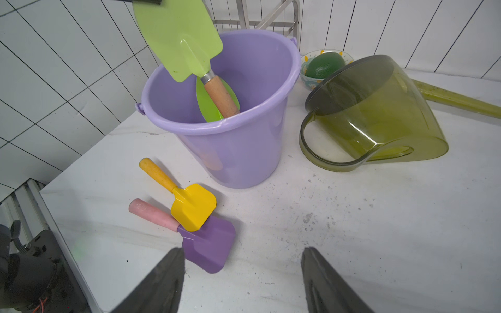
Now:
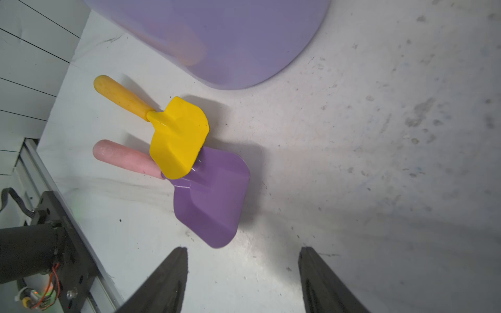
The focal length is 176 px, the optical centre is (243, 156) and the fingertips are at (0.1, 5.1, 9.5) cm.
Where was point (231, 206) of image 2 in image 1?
[221, 252]
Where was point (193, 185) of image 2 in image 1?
[196, 238]
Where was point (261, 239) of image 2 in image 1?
[234, 275]
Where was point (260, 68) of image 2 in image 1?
[246, 183]
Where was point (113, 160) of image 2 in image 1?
[144, 213]
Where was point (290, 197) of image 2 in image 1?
[253, 251]
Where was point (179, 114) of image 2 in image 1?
[195, 193]
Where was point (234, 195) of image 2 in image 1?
[223, 245]
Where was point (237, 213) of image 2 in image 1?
[225, 255]
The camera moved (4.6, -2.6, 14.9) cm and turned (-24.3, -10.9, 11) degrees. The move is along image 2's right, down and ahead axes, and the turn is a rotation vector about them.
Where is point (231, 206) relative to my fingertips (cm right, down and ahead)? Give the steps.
Same point in image 1: (221, 252)
Lens distortion: small, but non-square pixels can throw off triangulation
Estimated depth ≈ 14.7 cm
Right of the camera ≈ -1.0 cm
Down from the camera ≈ 3.9 cm
Offset = (right, down, depth) - fingertips = (-1.0, 3.9, 14.7) - (0.1, 5.1, 9.5) = (-1.1, -1.2, 5.2) cm
Between the fingers? no
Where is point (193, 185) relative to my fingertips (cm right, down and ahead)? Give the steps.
Same point in image 1: (196, 238)
Lens distortion: small
Corrected for the turn = (196, 238) rotated by (24.3, 10.9, -11) degrees = (241, 161)
Disparity in x = 241 - 193 = 48 px
Pixels from centre = 241 - 243 = -2 px
Depth = (focal length * move right - pixels from centre * move ahead) / disparity = (176 * 4.6 - (-2) * 14.9) / 48 = (809.6 - (-29.8)) / 48 = 839.4 / 48 = 17.5 cm
Right of the camera ≈ -4.9 cm
Down from the camera ≈ 2.7 cm
Offset = (right, down, depth) - fingertips = (-4.9, 2.7, 17.5) - (0.1, 5.1, 9.5) = (-5.0, -2.4, 8.0) cm
Between the fingers? no
